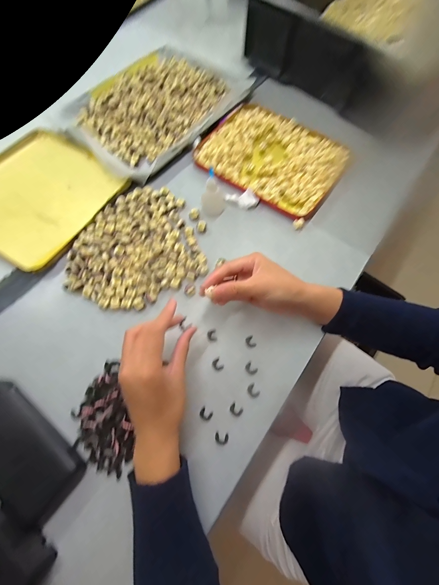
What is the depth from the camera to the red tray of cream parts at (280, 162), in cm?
47.3
